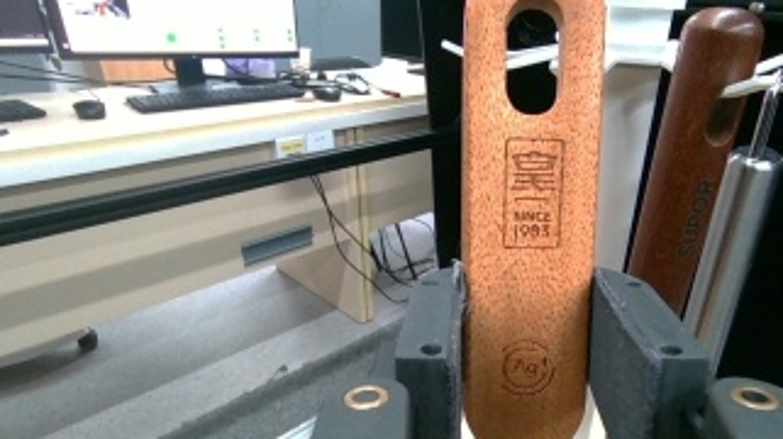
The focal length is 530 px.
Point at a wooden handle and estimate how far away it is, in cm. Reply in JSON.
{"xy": [720, 40], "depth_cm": 12.3}
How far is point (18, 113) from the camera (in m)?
1.140
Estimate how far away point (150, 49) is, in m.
1.352
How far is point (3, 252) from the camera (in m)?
1.030
